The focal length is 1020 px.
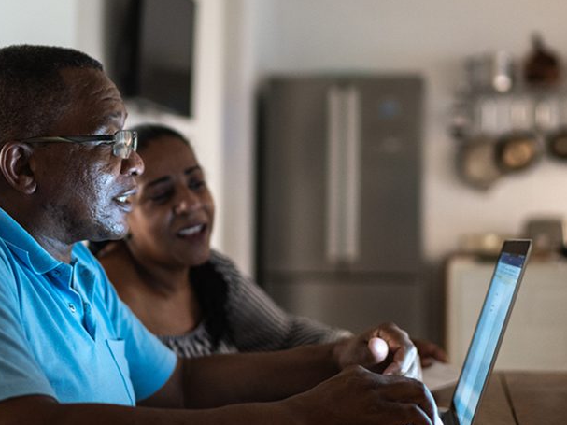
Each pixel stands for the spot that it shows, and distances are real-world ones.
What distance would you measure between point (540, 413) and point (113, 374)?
2.21 feet

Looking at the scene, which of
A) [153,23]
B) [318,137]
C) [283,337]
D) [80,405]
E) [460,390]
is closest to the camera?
[80,405]

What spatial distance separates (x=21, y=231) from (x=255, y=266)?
3.96 meters

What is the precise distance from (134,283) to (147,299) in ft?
0.13

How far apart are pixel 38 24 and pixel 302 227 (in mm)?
2552

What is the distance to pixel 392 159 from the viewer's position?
489cm

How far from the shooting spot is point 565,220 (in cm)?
516

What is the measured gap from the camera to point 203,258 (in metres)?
2.10

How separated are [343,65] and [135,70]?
8.59ft

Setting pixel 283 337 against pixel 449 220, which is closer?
pixel 283 337

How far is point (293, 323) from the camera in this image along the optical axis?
2.31m

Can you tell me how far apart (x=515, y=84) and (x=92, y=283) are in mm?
4185

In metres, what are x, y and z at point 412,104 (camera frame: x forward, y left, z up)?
(4.87, -0.61, 0.51)

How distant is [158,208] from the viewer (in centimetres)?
207

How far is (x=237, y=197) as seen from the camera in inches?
189

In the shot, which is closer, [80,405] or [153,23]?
[80,405]

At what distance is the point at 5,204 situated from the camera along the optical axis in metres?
1.20

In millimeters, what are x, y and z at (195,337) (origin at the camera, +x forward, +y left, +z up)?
(2064, 178, -254)

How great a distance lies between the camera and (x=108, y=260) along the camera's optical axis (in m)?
2.06

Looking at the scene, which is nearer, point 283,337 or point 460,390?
point 460,390

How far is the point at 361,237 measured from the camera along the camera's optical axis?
193 inches

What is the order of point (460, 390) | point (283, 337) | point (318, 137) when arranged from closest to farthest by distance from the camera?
1. point (460, 390)
2. point (283, 337)
3. point (318, 137)

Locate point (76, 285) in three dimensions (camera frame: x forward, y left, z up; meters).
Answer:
(1.29, 0.26, -0.09)
